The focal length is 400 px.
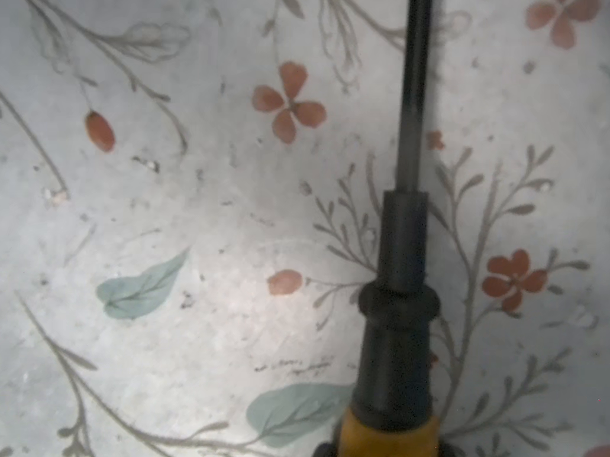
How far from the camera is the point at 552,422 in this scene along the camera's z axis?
3.18 inches

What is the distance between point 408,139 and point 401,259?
0.023m

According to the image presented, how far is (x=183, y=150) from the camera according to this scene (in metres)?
0.093

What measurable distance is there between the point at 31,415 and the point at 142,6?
100 millimetres

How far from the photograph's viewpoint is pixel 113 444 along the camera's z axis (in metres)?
0.114

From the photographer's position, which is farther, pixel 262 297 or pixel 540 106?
pixel 262 297

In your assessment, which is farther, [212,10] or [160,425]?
[160,425]

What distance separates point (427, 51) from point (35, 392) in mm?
123

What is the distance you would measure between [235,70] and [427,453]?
3.19 inches

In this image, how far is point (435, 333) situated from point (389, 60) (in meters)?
0.055

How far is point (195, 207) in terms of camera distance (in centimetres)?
9.5

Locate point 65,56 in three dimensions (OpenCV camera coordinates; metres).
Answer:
(-0.048, -0.033, 0.096)

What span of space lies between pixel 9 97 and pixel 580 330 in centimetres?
13.2

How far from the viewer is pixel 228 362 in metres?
0.100

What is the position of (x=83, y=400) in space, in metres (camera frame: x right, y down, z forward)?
(-0.054, 0.041, 0.114)

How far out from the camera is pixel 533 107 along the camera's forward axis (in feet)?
0.232

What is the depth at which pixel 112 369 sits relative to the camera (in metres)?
0.109

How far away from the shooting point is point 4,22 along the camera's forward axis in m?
0.098

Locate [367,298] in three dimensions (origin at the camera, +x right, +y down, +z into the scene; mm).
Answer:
(13, 13, 79)

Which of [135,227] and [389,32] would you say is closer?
[389,32]

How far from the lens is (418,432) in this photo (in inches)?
2.88
